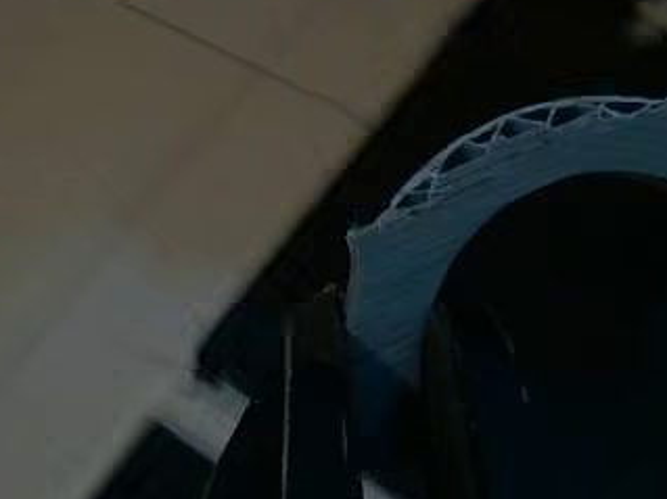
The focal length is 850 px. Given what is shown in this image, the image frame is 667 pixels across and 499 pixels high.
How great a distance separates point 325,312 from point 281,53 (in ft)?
2.887

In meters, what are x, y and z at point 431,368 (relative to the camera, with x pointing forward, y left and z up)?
(0.084, -0.010, -0.012)

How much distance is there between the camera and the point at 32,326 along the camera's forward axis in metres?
0.842

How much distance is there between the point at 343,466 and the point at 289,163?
0.811 m

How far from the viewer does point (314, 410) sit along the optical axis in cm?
8.2

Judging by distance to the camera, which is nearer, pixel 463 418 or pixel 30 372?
pixel 463 418

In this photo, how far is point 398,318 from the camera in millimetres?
88

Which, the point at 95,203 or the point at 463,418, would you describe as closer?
the point at 463,418

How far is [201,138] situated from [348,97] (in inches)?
6.46

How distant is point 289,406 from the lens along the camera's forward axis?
0.081 meters

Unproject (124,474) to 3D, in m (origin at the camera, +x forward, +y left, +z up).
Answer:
(0.740, 0.181, -0.194)

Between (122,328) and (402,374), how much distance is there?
2.525 feet

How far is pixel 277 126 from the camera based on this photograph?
899mm

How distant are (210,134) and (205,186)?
0.065m

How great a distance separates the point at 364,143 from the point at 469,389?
0.785 metres

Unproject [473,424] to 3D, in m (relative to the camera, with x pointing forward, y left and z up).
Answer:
(0.075, -0.012, -0.015)

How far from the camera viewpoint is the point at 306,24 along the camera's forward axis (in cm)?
95.5

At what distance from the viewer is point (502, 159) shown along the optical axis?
3.42 inches

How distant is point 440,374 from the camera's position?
8.3 cm

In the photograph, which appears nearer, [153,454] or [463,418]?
[463,418]

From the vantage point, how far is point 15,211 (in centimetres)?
90.3
